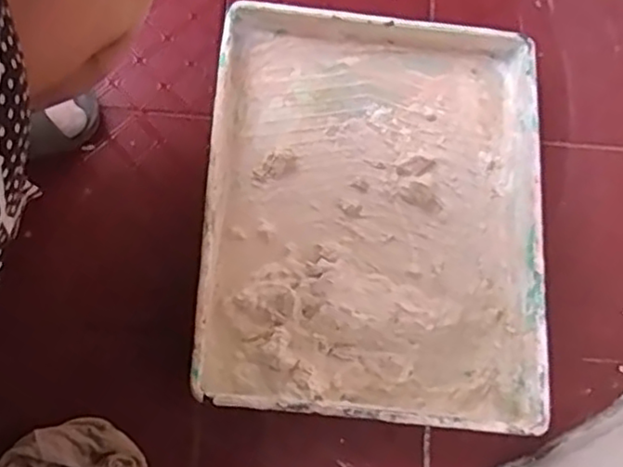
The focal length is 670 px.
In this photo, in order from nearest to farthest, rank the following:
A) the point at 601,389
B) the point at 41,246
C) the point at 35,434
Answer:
the point at 35,434
the point at 41,246
the point at 601,389

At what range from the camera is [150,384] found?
59.8 cm

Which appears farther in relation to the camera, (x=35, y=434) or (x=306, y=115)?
(x=306, y=115)

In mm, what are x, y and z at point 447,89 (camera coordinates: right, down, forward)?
(122, -132, 658)

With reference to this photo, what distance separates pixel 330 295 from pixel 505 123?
23.6 cm

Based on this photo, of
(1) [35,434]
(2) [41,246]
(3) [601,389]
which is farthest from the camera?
(3) [601,389]

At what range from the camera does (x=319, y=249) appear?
60.1cm

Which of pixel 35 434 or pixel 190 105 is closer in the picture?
pixel 35 434

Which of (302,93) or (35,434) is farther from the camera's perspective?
(302,93)

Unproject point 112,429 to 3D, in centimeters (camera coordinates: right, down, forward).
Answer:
(-16.7, 16.5, 54.3)

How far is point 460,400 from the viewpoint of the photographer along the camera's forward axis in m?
0.612

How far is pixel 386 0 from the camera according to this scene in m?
0.692

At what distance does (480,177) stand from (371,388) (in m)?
0.216

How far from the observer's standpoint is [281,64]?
62.9cm

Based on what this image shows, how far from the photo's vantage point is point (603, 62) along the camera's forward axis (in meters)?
0.717

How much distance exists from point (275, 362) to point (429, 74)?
0.310m

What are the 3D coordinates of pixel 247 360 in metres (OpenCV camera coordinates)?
(-0.054, 0.106, 0.553)

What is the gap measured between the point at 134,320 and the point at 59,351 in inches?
3.04

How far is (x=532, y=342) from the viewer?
58.1 centimetres

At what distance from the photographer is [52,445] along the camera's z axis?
1.692 ft

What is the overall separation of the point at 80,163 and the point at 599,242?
0.492 m

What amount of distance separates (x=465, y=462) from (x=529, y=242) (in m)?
0.209

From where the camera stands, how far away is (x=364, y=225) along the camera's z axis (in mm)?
614
